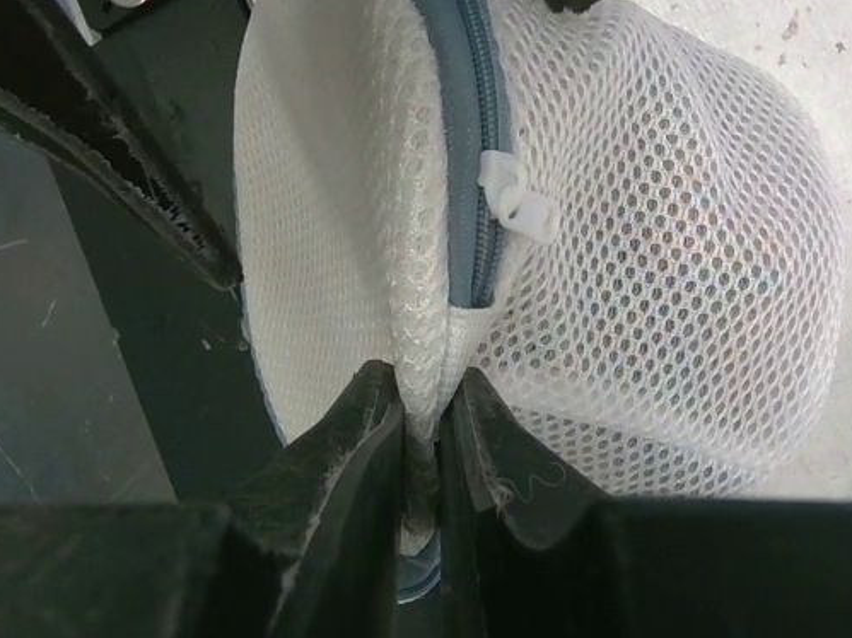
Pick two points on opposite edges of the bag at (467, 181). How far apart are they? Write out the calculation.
Real size ~ 16.7 cm
Edges: (237, 144), (838, 242)
Size in pixels = sqrt((838 - 237)**2 + (242 - 144)**2) = 609 px
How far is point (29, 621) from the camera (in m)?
0.030
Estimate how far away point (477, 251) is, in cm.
11.7
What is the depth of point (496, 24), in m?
0.130
